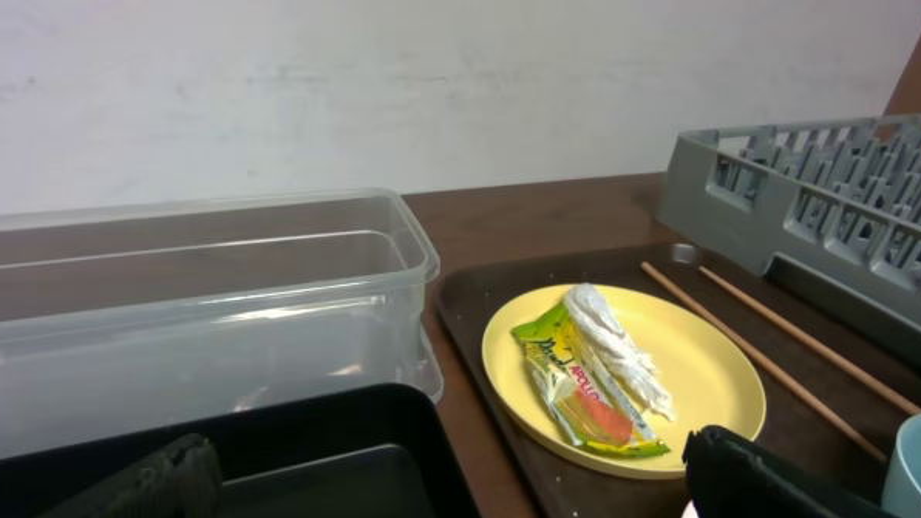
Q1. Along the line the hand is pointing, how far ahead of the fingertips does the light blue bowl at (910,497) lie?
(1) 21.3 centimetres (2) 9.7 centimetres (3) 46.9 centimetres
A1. 2

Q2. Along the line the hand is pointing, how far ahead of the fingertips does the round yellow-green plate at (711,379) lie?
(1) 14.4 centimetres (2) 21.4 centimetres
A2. 2

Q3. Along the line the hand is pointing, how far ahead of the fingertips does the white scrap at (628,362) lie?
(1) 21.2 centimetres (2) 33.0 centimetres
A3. 1

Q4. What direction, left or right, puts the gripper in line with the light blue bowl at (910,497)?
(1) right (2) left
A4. 1

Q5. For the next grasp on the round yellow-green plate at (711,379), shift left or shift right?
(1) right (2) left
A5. 1

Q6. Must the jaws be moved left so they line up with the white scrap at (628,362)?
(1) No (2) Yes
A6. 1

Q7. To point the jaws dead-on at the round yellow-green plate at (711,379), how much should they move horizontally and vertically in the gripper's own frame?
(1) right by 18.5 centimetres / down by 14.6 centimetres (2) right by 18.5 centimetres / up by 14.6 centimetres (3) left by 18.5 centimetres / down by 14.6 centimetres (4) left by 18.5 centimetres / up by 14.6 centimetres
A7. 1

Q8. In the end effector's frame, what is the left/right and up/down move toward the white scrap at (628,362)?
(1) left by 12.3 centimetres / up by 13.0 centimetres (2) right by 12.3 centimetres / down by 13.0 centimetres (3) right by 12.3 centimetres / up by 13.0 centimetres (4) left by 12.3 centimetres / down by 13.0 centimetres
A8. 2

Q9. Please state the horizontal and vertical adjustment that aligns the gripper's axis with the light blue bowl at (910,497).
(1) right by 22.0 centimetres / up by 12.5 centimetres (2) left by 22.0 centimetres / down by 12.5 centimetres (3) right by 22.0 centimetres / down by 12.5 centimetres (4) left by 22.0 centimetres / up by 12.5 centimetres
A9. 3

